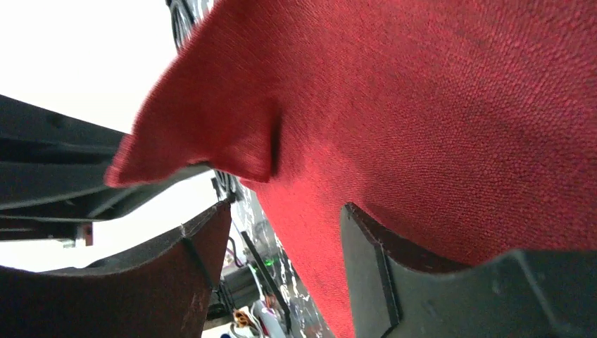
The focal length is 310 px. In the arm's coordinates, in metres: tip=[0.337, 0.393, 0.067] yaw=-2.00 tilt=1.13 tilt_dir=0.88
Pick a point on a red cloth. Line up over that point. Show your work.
Red cloth: at (405, 107)
Going straight down, the gripper lands at: (351, 185)
Offset right in the image ≈ 0.025 m
Offset up in the image ≈ 0.054 m
Image right, in the arm's axes = (cos(yaw), sin(yaw)) = (cos(-2.00), sin(-2.00)) = (-0.416, -0.909)
Image up, in the arm's axes = (-sin(yaw), cos(yaw)) = (0.909, -0.416)
Move = offset right * image right + offset up * image up = 0.025 * (-0.416, -0.909) + 0.054 * (0.909, -0.416) = (0.039, -0.045) m
Target = tip + move = (0.337, 0.393) + (0.039, -0.045) = (0.376, 0.348) m
Length of the move = sqrt(0.039^2 + (-0.045)^2) = 0.060 m
Lined up before moving (within 0.02 m)? 0.060 >= 0.02, so no
